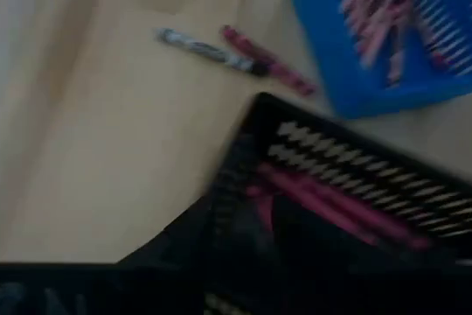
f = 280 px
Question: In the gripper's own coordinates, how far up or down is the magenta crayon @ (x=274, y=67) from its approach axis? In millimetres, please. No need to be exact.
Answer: 48 mm up.

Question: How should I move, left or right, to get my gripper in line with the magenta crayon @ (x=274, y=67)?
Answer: Right.

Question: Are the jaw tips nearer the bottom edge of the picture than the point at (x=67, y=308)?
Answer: No.

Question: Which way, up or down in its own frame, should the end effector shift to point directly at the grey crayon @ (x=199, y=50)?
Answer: Up.

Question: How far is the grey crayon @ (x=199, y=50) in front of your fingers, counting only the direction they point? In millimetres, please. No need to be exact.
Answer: Roughly 132 mm.

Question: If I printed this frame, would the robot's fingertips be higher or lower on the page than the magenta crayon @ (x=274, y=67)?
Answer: Lower.

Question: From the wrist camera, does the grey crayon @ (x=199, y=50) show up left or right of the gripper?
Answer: Left.

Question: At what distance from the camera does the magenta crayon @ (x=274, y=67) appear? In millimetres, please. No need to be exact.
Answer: Roughly 208 mm.

